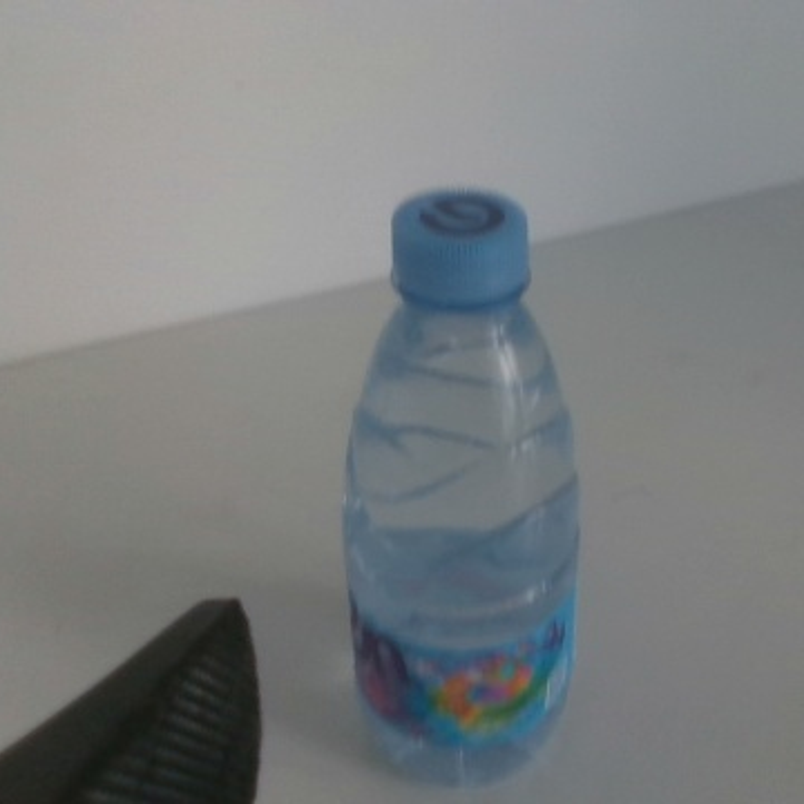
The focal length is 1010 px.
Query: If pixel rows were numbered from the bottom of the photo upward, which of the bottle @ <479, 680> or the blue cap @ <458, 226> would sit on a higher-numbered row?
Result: The blue cap.
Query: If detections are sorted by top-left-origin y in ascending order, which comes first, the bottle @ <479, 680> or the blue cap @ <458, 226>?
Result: The blue cap.
